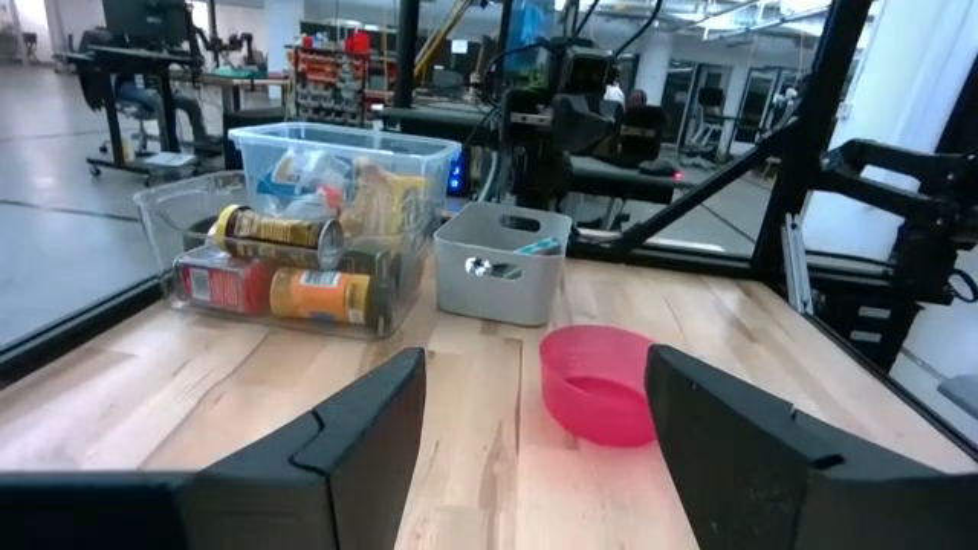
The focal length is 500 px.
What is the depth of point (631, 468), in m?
0.340
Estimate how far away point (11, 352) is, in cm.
35.4
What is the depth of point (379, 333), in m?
0.461
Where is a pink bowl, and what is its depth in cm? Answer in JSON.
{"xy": [592, 356], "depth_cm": 44.1}
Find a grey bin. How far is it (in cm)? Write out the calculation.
Position in the image: (505, 295)
Edges: (436, 252), (561, 273)
Apparent span = sqrt((561 - 436)^2 + (273 - 252)^2) = 127 px
Actual span ≈ 13.2 cm
Depth = focal length * actual span / apparent span = 500 * 13.2 / 127 = 52.0 cm
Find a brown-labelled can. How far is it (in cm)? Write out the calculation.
Position in the image: (300, 243)
Edges: (215, 227), (341, 247)
Apparent span = sqrt((341 - 215)^2 + (247 - 227)^2) = 128 px
Actual span ≈ 11.6 cm
Depth = focal length * actual span / apparent span = 500 * 11.6 / 128 = 45.3 cm
